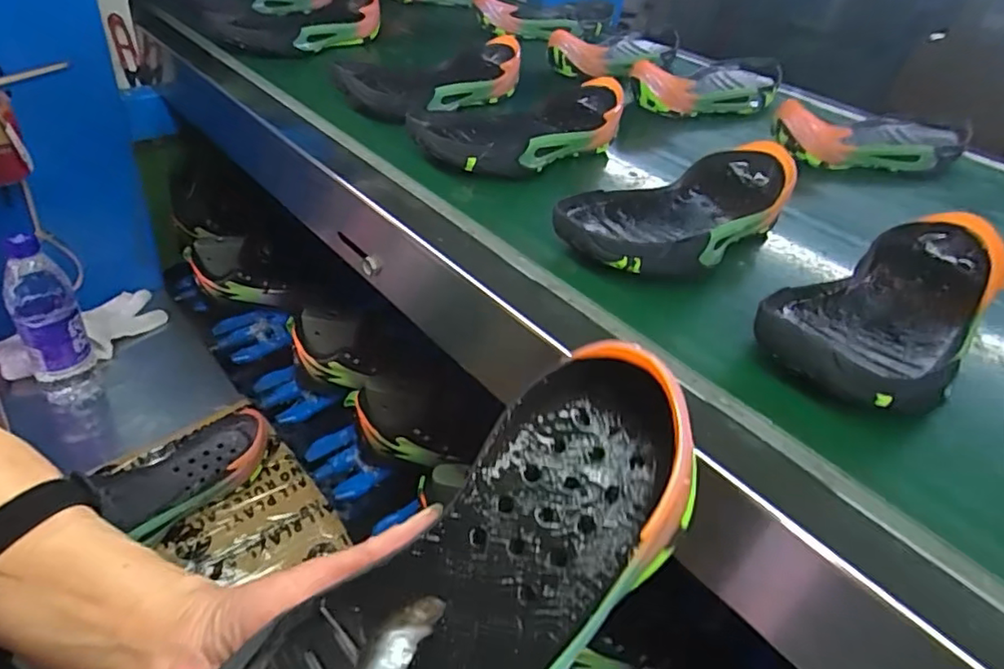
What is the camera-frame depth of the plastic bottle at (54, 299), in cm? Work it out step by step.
Opposite edges: (15, 234), (70, 378)
Physical size across the line of sight ≈ 17.9 cm
Apparent size = √((70 − 15)² + (378 − 234)²) = 154 px
Focal length ≈ 590 px
Depth = focal length × physical size ÷ apparent size = 590 × 17.9 ÷ 154 = 68.6 cm
